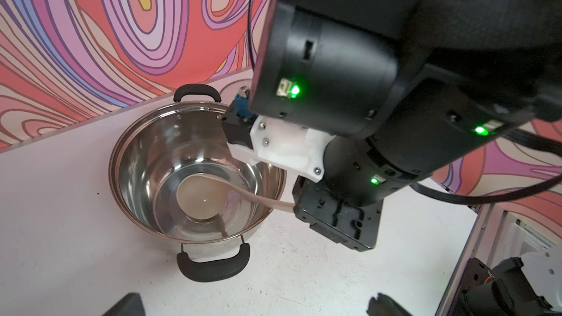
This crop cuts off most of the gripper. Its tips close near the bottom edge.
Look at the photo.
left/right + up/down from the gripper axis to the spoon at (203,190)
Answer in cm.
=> 10.6 centimeters left; 14.8 centimeters down
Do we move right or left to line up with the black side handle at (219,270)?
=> Left
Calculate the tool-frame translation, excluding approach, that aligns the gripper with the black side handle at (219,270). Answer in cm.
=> 4.2 centimeters left; 12.1 centimeters down
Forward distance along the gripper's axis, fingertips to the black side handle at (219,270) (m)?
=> 0.129 meters
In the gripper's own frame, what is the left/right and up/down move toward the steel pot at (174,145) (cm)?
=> 15.1 centimeters left; 6.4 centimeters down
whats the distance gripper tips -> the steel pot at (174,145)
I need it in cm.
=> 38.6 centimeters
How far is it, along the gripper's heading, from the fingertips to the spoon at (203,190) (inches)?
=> 13.3 inches
